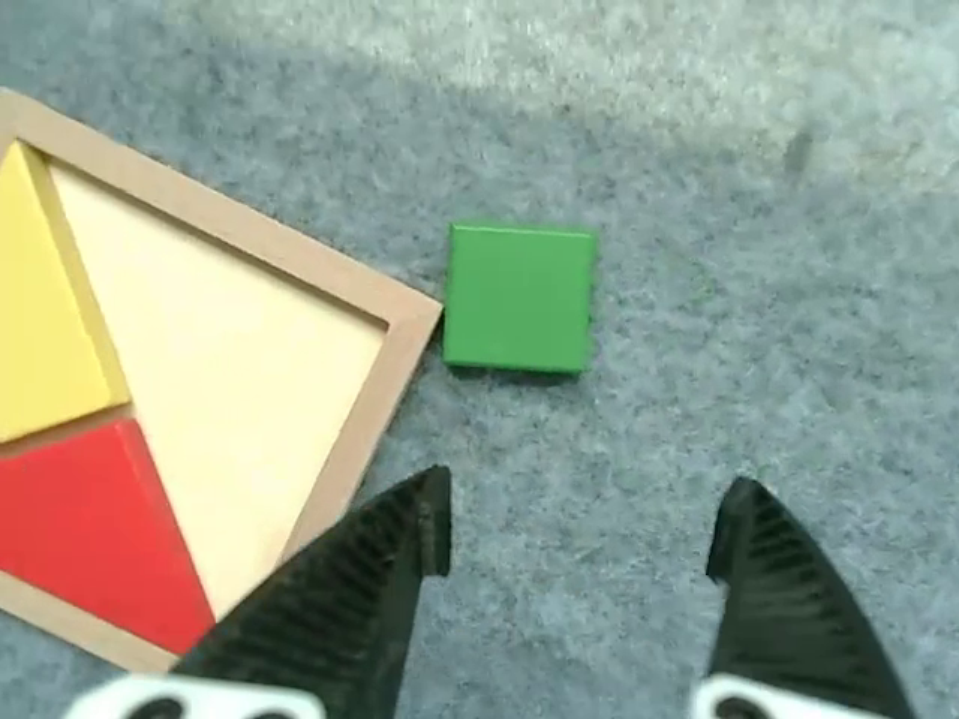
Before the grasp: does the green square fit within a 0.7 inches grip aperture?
No.
